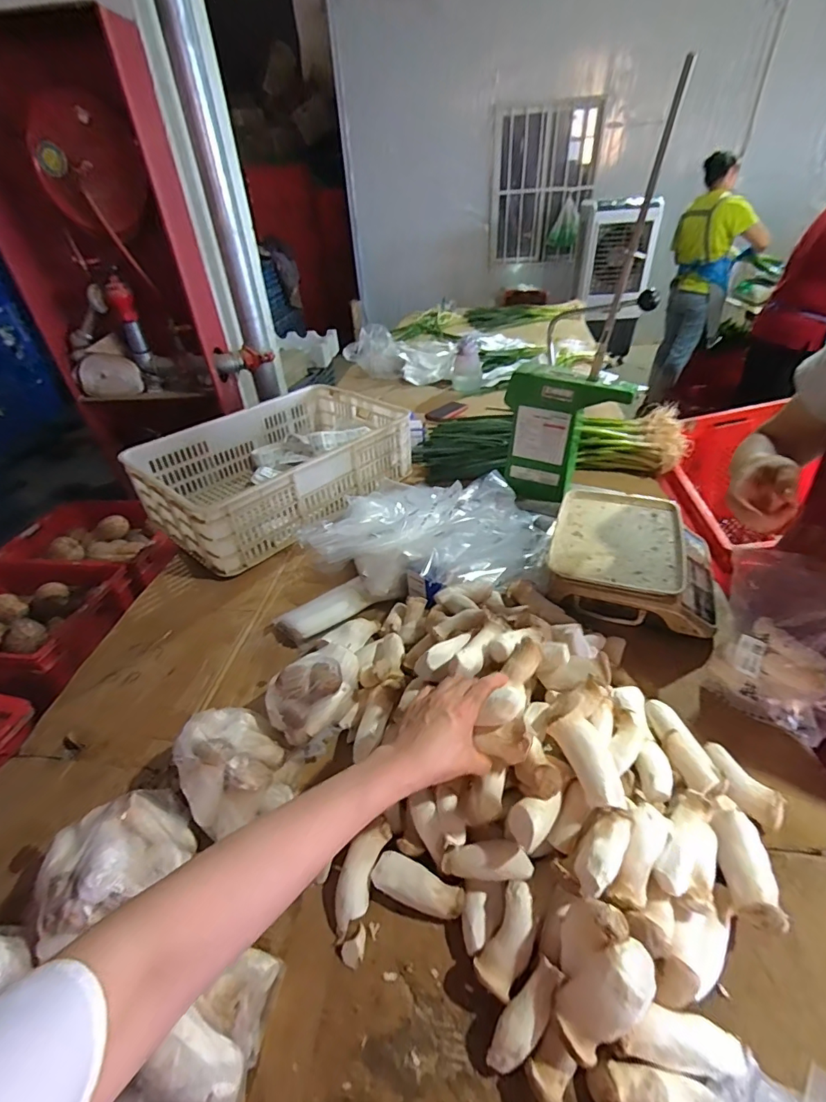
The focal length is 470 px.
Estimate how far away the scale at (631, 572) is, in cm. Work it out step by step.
Edge pixels: (550, 545), (714, 581)
Physical size ≈ 31.2 cm
Size in pixels = √((714 − 550)² + (581 − 545)²) = 168 px
Distance = focal length × physical size / size in pixels = 470 × 31.2 / 168 = 87.3 cm
